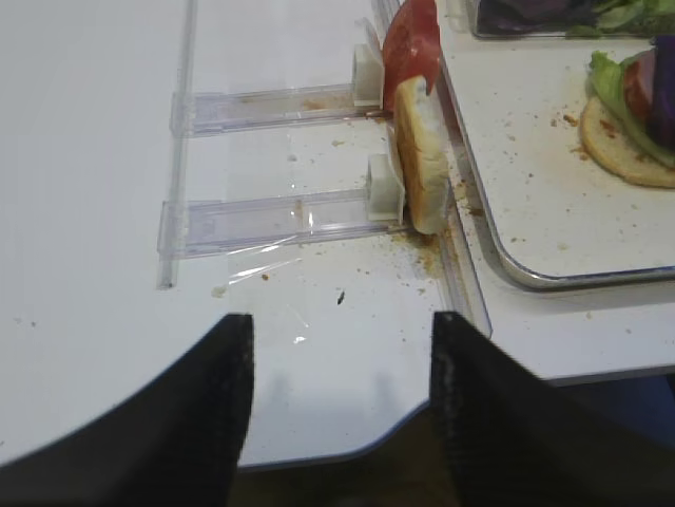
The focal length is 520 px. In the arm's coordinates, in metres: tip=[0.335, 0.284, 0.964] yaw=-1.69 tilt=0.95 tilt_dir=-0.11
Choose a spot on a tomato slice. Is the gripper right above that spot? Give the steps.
Tomato slice: at (411, 52)
Spot straight below the gripper: (343, 466)
Gap right in the picture ≈ 0.046 m
Gap up in the picture ≈ 0.236 m
Picture right, in the arm's axes = (cos(yaw), sin(yaw)) = (cos(-1.69), sin(-1.69)) = (-0.119, -0.993)
Picture up, in the arm's axes = (-sin(yaw), cos(yaw)) = (0.993, -0.119)
Move = gap right × picture right + gap up × picture up = 0.046 × (-0.119, -0.993) + 0.236 × (0.993, -0.119) = (0.229, -0.074) m
New position = tip + move = (0.335, 0.284) + (0.229, -0.074) = (0.564, 0.210) m
Length of the move = √(0.229² + (-0.074)²) = 0.241 m
Lined up (within 0.02 m)? 0.241 ≥ 0.02, so no
